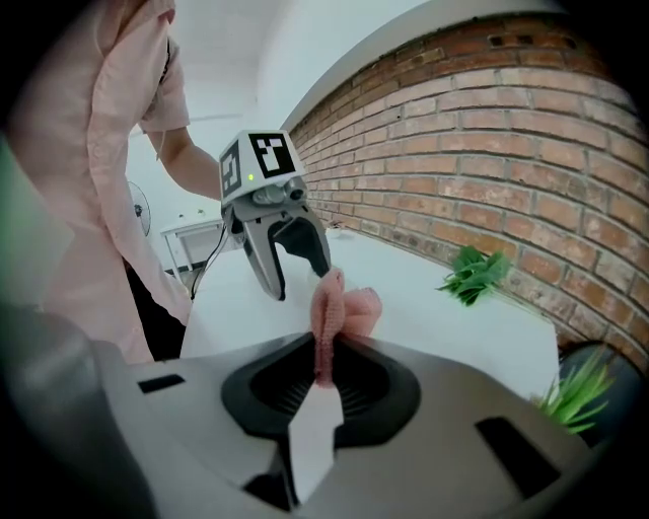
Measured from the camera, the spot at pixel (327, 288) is 11 cm away.
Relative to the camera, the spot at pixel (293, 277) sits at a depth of 35 cm.
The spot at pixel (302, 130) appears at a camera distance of 91 cm.
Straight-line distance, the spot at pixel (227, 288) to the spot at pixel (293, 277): 15 cm.
